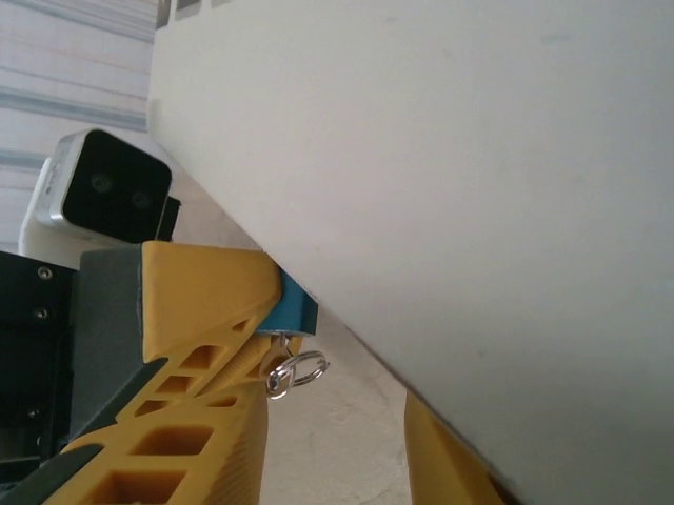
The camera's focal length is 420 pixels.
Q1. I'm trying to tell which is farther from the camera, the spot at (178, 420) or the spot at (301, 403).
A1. spot at (301, 403)

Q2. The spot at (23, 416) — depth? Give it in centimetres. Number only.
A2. 12.5

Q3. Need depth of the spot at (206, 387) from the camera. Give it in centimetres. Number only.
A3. 12.6

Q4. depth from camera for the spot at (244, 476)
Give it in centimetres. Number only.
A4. 7.7

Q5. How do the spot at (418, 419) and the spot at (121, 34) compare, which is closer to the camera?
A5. spot at (418, 419)

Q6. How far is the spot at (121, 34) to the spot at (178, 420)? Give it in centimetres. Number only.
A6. 60.5

